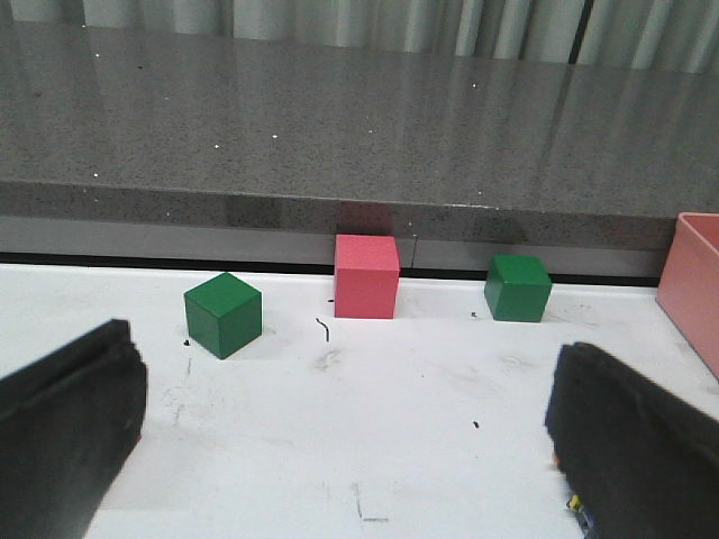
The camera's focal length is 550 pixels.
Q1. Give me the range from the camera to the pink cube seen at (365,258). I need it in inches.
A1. I'd say 20.6 in.

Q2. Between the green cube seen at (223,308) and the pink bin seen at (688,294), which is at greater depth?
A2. Looks like the pink bin.

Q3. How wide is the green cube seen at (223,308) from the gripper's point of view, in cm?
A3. About 7.3 cm.

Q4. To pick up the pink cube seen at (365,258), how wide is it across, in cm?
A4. Something like 5.9 cm.

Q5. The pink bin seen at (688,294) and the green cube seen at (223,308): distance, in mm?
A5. About 443 mm, straight-line.

